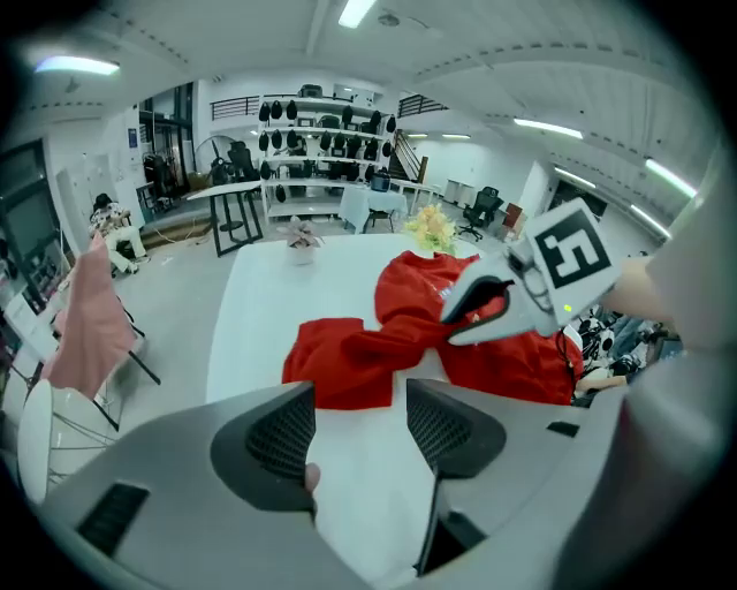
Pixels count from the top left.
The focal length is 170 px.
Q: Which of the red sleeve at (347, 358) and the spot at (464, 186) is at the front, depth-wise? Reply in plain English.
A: Of the red sleeve at (347, 358) and the spot at (464, 186), the lower depth value goes to the red sleeve at (347, 358).
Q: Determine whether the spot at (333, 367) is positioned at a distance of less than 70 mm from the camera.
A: Nope
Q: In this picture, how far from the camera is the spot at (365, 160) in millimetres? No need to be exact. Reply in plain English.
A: The estimated depth of the spot at (365, 160) from the camera is 2383 mm.
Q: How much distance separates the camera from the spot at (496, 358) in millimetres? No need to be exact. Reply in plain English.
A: The photo places the spot at (496, 358) at a depth of 210 mm.
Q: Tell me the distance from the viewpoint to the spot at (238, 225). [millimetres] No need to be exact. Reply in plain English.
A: The distance between the camera and the spot at (238, 225) comes out to 2354 mm.
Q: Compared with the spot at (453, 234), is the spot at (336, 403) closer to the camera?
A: Yep
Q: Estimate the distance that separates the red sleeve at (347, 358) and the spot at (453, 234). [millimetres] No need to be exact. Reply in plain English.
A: Between the red sleeve at (347, 358) and the spot at (453, 234), the distance is 515 mm.
